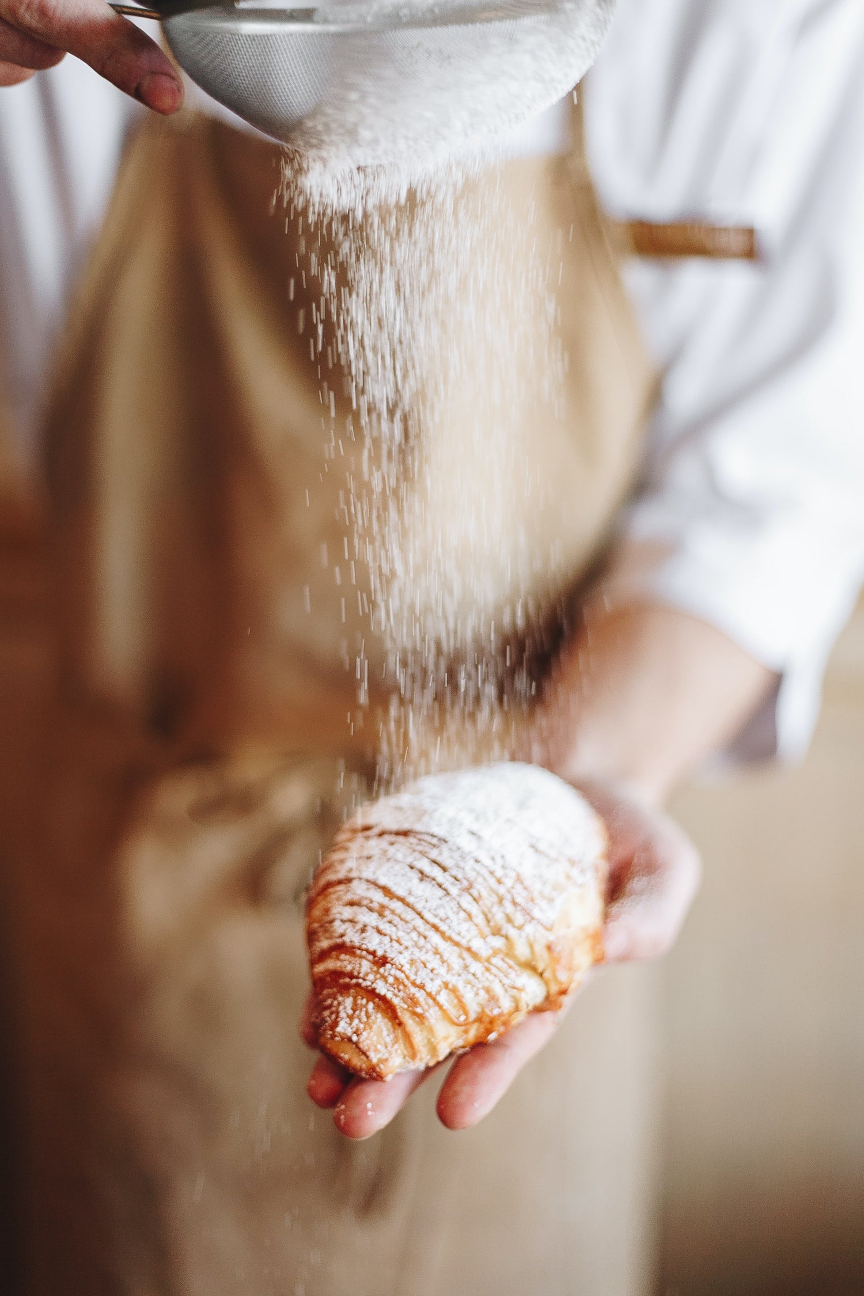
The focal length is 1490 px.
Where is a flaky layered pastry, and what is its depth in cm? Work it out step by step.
Pixel: (454, 914)
Endpoints: (319, 1044), (578, 795)
Size in pixels = sqrt((578 - 319)^2 + (1044 - 795)^2) = 359 px
Physical size ≈ 11.0 cm
Depth = focal length * physical size / size in pixels = 1490 * 11.0 / 359 = 45.7 cm
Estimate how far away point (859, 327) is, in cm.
59.4
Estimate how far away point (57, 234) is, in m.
0.63
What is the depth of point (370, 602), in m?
0.60
